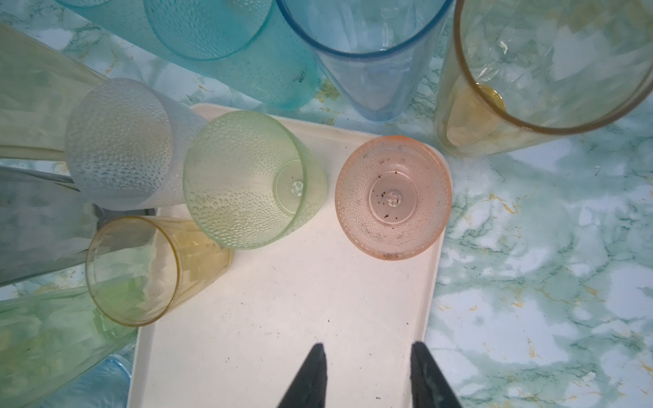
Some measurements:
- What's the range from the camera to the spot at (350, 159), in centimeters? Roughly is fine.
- The depth is 17 cm.
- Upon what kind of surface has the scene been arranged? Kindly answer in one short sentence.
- The scene is arranged on a pale green and white marble-patterned surface.
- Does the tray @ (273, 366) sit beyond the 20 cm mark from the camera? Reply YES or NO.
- YES
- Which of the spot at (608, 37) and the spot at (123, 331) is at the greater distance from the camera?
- The spot at (123, 331) is farther.
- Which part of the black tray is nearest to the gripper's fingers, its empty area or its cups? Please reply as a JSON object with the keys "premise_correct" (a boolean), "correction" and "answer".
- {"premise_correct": false, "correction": "The tray is white or cream, not black.", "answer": "its empty area"}
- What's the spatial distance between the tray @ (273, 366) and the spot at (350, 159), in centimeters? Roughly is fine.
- Straight line: 21 cm.
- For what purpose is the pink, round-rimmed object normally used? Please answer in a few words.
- Holding beverages for drinking
